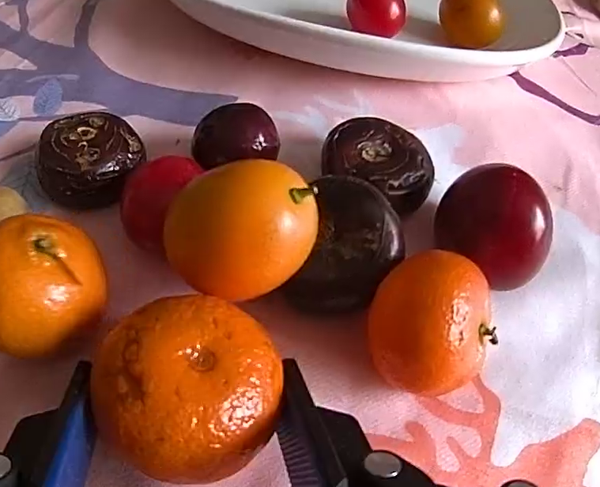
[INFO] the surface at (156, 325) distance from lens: 3.9 in
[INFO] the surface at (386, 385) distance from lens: 5.2 in
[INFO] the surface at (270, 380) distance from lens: 4.0 in
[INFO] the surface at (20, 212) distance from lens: 5.4 in
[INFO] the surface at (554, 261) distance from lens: 6.5 in
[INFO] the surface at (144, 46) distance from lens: 8.8 in
